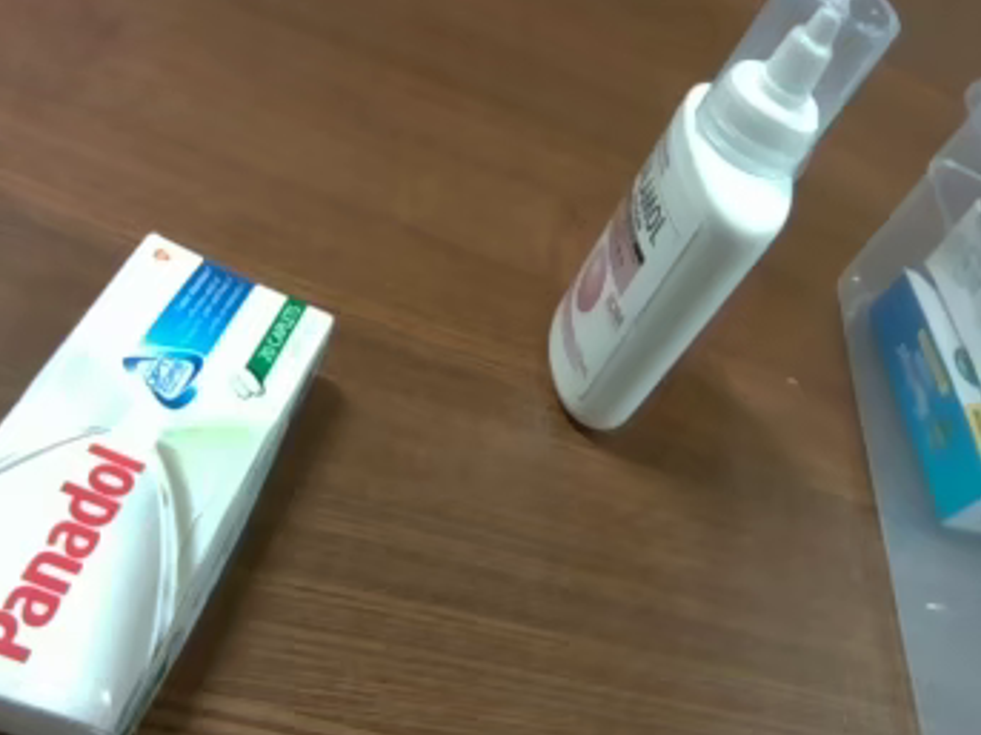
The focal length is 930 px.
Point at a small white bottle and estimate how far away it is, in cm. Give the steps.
Position in the image: (705, 207)
Endpoints: (649, 156), (776, 233)
Size in pixels = sqrt((776 - 649)**2 + (233 - 156)**2) = 149 px
Real size ~ 4.0 cm
Depth = focal length * real size / size in pixels = 930 * 4.0 / 149 = 25.0 cm
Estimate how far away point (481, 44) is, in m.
0.402
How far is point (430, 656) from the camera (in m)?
0.233
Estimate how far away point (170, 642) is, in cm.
19.3
